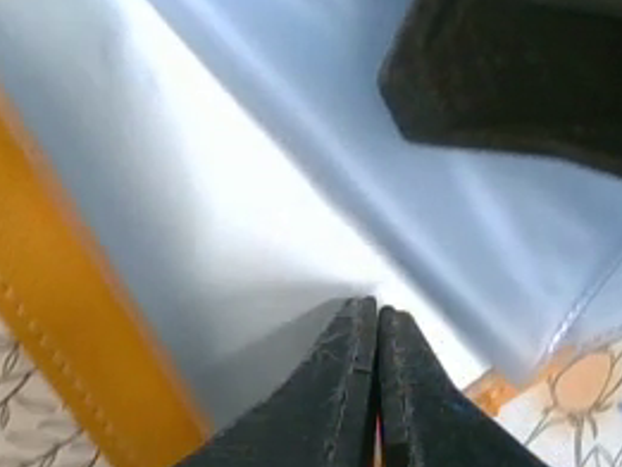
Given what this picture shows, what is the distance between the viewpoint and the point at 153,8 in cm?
13.9

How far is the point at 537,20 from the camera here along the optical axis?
0.339 feet

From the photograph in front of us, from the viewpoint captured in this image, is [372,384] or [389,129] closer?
[372,384]

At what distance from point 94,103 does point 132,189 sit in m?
0.014

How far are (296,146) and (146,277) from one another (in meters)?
0.031

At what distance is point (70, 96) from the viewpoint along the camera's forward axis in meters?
0.140

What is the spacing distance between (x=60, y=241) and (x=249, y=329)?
0.032 m

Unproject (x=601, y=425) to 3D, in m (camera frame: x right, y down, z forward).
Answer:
(0.053, 0.035, 0.168)

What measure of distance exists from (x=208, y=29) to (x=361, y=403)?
0.064m

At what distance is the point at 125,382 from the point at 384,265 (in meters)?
0.045

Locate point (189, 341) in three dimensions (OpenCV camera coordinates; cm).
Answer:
(-1.9, 1.7, 15.1)

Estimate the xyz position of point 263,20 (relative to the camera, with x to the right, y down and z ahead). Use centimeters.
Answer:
(-0.7, -3.2, 13.9)

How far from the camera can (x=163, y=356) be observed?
151 millimetres

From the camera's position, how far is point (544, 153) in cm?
11.6

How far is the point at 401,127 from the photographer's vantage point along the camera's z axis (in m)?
0.135

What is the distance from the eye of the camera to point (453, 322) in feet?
0.513

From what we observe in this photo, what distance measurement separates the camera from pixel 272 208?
5.81 inches

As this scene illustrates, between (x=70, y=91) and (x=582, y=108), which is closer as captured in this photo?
(x=582, y=108)

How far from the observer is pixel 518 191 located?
15.0cm

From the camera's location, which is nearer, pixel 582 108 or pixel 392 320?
pixel 582 108

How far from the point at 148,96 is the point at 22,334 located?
0.041 m
